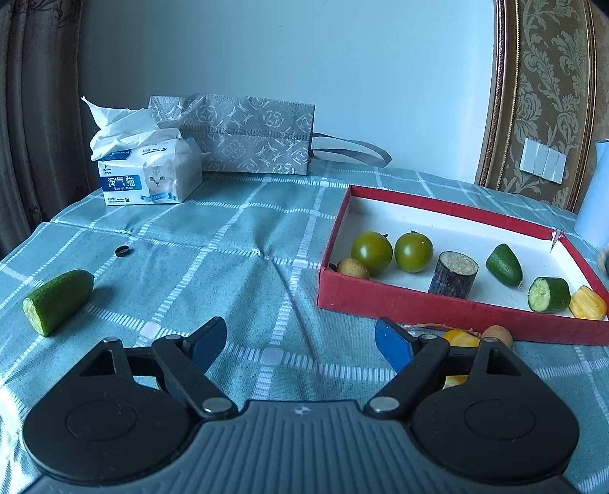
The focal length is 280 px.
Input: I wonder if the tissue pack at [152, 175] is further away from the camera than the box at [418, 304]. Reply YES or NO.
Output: YES.
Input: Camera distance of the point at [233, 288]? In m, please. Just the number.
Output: 0.210
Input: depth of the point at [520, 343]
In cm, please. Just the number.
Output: 16.8
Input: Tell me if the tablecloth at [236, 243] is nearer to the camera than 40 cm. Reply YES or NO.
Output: YES.
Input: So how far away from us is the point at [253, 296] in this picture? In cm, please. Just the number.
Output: 20.6
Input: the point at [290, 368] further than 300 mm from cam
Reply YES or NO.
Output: NO.
